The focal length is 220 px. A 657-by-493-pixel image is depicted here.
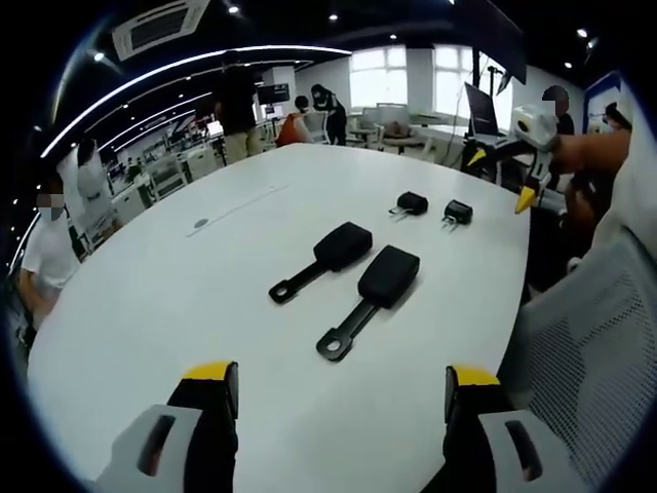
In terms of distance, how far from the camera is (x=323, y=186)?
515 mm

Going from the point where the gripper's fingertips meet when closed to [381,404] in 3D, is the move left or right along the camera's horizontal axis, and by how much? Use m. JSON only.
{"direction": "right", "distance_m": 0.034}

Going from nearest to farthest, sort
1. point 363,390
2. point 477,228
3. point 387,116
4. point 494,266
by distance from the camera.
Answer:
point 363,390, point 494,266, point 477,228, point 387,116

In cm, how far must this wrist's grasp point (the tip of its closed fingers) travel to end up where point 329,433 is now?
9.1

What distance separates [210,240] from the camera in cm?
37.4

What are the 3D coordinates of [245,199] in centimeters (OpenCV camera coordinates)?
(-23.5, -15.8, 50.5)

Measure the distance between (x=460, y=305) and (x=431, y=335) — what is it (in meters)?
0.060

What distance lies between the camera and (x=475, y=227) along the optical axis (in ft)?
1.156

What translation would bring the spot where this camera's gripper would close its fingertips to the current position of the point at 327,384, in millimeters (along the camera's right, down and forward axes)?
(-13, 54, 62)

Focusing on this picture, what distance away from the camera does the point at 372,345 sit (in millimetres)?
206

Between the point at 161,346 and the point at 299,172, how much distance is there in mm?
596

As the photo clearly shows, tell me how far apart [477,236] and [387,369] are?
289 mm

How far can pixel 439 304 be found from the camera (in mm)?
235

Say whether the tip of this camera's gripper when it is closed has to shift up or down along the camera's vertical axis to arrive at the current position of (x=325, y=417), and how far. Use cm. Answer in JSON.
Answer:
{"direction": "down", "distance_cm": 7.6}

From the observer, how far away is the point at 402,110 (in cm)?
287.5

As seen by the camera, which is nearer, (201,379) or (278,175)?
(201,379)

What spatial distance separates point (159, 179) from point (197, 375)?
2863 millimetres

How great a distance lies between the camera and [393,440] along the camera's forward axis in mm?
132

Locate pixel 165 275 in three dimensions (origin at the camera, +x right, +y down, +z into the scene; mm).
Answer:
(-312, 25, 303)

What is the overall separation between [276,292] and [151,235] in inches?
19.03

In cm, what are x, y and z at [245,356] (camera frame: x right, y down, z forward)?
(-9.8, 10.1, 20.0)

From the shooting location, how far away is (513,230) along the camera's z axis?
0.342 metres

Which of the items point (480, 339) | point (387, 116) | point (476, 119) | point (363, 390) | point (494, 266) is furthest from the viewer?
point (387, 116)

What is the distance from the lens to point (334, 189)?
0.495 metres

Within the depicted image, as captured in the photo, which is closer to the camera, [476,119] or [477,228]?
[477,228]

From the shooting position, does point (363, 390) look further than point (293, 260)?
No

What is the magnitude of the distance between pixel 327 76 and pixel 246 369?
6119mm
